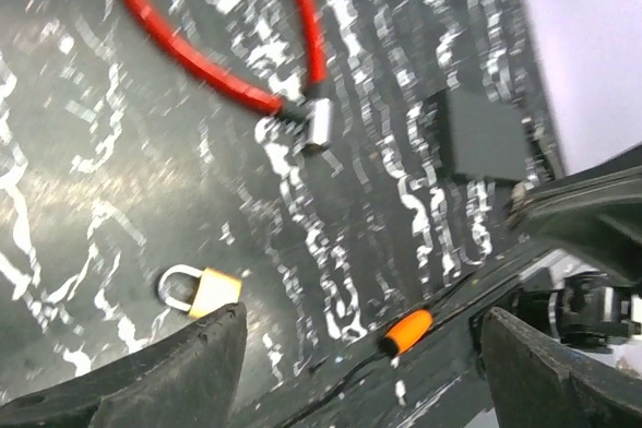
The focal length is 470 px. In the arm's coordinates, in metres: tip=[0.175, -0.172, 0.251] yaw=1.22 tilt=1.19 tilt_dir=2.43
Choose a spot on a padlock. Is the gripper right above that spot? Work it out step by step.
Padlock: pixel (218, 286)
Where the gripper would land: (133, 328)
Offset right in the image ~ 0.053 m
Offset up in the image ~ 0.032 m
Image right, in the arm's axes = (cos(yaw), sin(yaw)) = (cos(1.22), sin(1.22)) = (0.344, 0.939)
Image up, in the arm's axes = (-sin(yaw), cos(yaw)) = (-0.939, 0.344)
Move = offset right * image right + offset up * image up = 0.053 * (0.344, 0.939) + 0.032 * (-0.939, 0.344) = (-0.012, 0.061) m
Target = tip + move = (0.175, -0.172) + (-0.012, 0.061) = (0.163, -0.111) m
Length of the move = sqrt((-0.012)**2 + 0.061**2) = 0.062 m
Lined up (within 0.02 m)? 0.062 >= 0.02, so no
